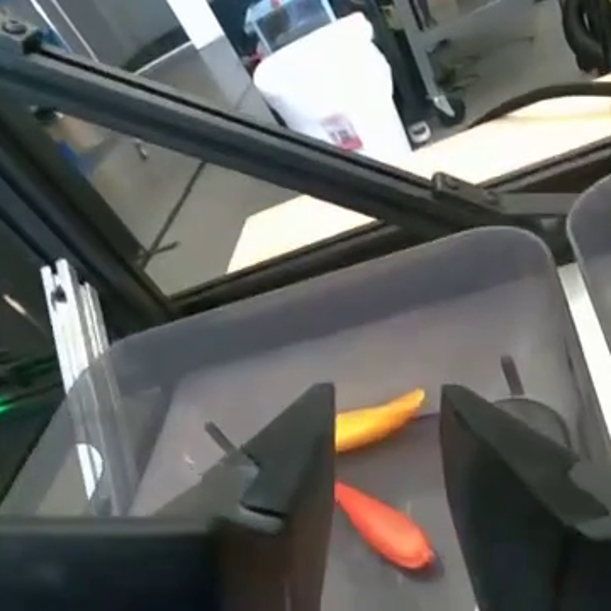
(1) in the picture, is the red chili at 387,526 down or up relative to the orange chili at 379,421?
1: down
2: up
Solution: 1: down
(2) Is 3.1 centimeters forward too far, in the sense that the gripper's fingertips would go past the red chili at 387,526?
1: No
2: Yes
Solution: 1: No
